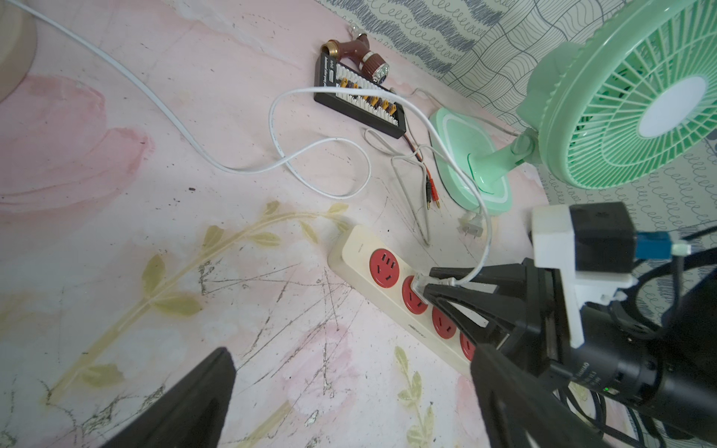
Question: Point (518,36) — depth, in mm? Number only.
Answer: 507

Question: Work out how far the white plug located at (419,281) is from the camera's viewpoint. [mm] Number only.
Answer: 259

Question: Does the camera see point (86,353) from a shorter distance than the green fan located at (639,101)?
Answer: Yes

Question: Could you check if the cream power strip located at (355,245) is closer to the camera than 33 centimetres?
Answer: Yes

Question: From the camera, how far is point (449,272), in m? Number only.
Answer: 0.24

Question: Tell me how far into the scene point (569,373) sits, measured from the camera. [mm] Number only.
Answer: 164

